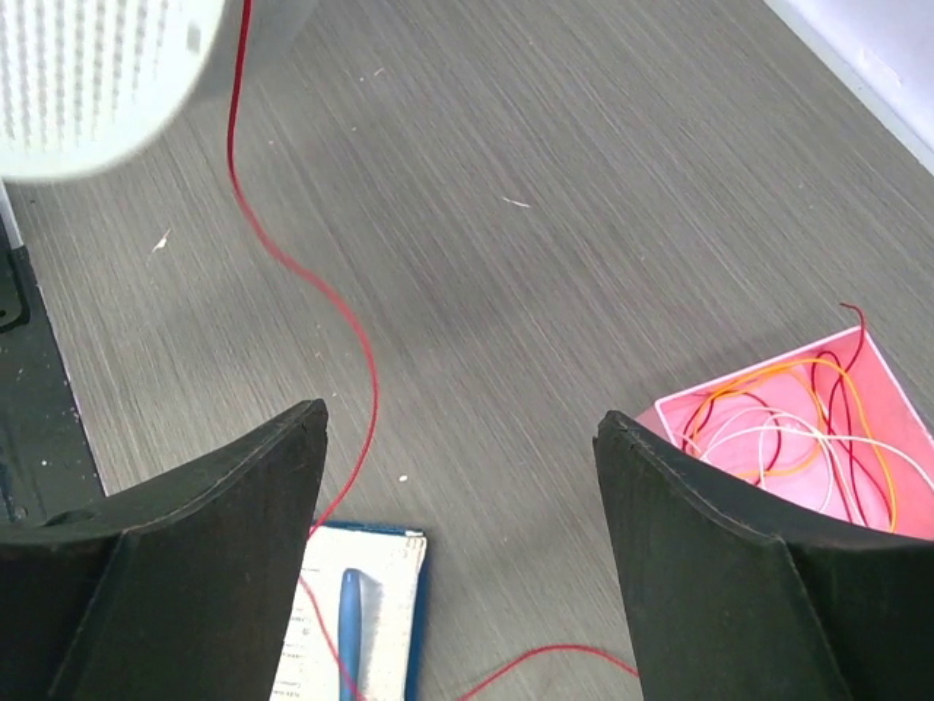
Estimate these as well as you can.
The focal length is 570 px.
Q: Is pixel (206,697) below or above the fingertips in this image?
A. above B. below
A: B
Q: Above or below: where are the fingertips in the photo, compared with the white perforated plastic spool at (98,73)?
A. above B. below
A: B
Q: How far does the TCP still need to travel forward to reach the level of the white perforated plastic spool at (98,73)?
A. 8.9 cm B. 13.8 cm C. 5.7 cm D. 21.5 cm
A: C
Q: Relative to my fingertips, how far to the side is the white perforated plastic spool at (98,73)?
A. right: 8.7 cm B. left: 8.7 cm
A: B
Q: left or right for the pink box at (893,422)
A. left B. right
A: B
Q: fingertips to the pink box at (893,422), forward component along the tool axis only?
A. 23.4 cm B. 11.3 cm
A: B
